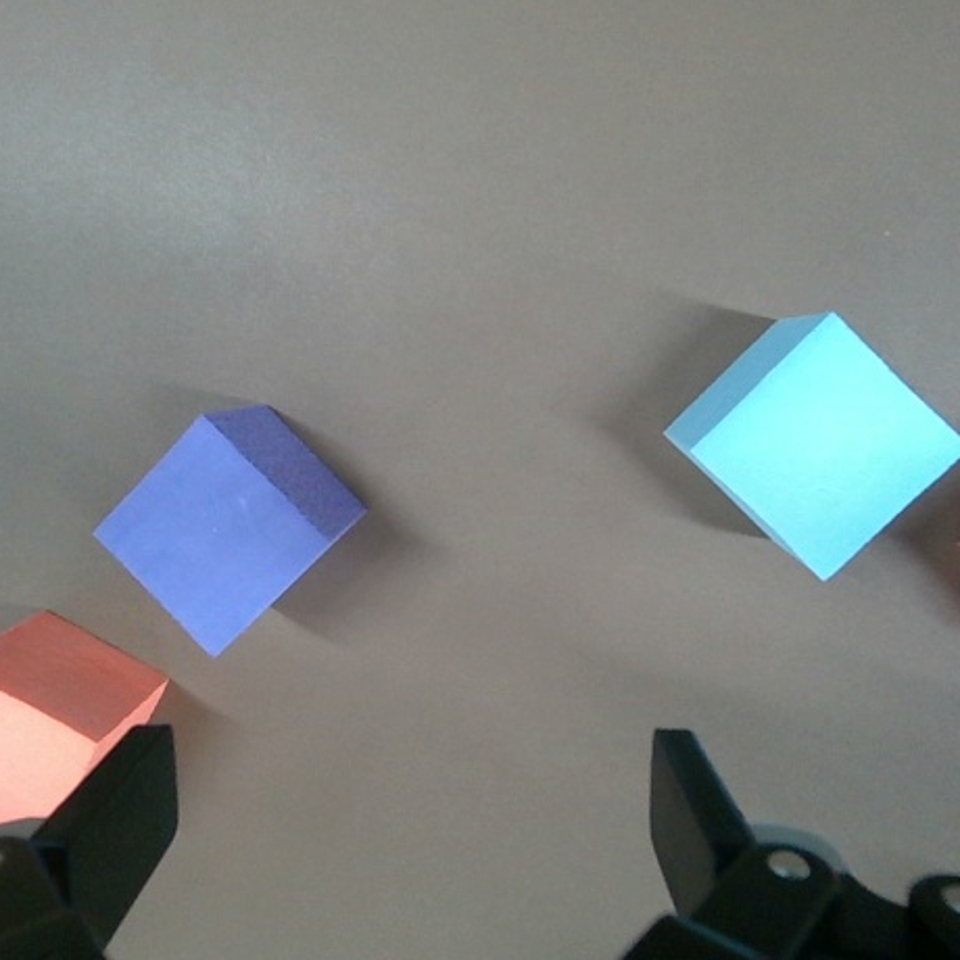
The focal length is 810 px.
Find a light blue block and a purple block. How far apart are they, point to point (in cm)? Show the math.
Light blue block: pixel (812, 433), depth ≈ 24.6 cm
Purple block: pixel (236, 512), depth ≈ 27.1 cm
Offset across the image ≈ 18.4 cm
Depth offset = 27.1 − 24.6 = 2.5 cm
Total distance = √(offset across the image² + depth offset²) = √(18.4² + 2.5²) = 18.6 cm
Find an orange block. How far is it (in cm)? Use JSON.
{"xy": [36, 704], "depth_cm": 28.9}
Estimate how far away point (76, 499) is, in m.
0.338
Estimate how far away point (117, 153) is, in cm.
31.5
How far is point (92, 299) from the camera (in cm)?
32.5
